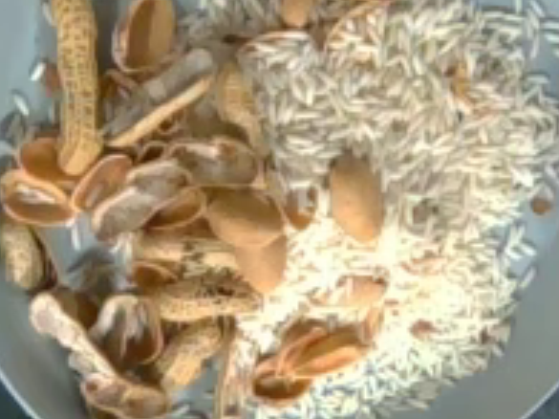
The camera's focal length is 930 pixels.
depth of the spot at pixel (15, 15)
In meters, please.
That's 0.209 meters.
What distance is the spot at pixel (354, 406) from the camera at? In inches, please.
About 10.7 inches from the camera.
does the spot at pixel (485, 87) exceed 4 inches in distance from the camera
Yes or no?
Yes.
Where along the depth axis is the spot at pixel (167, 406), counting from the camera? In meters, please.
About 0.248 meters from the camera.
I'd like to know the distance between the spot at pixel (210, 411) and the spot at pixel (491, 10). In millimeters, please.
Approximately 130 millimeters.
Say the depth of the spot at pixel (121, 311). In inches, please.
It's about 9.3 inches away.
